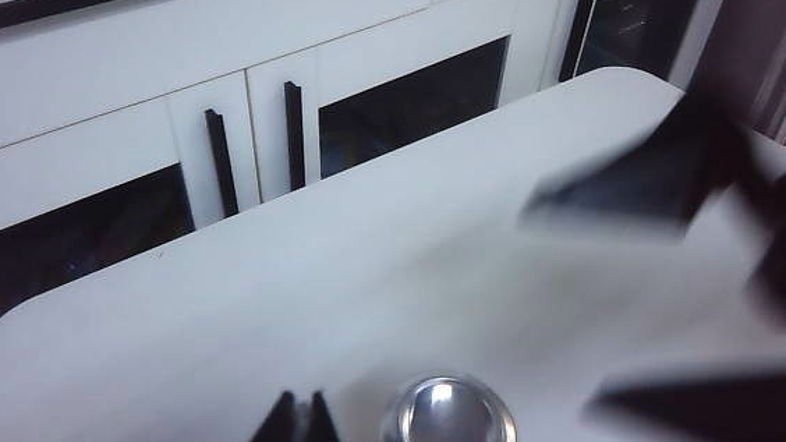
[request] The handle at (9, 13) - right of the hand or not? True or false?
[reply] false
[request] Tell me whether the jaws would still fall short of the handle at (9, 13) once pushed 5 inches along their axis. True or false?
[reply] true
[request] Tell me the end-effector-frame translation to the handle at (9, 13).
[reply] 8.0 inches left, 1.0 inches down, 12.0 inches forward
